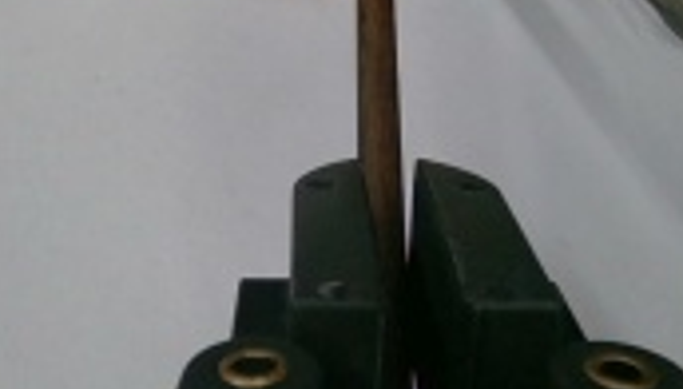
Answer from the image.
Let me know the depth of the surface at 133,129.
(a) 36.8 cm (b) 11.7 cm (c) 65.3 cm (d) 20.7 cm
d
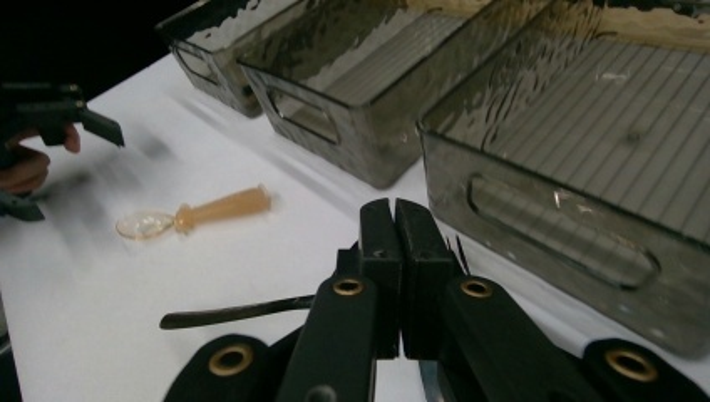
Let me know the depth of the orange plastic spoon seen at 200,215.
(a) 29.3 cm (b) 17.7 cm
a
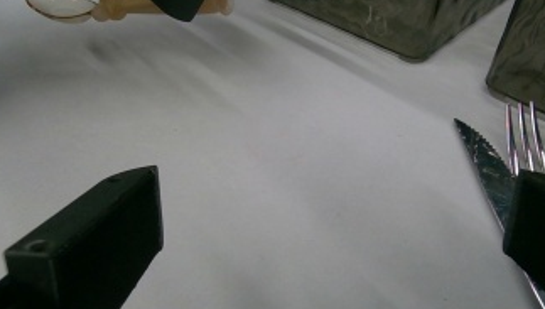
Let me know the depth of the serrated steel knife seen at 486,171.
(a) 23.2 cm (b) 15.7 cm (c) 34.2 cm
b
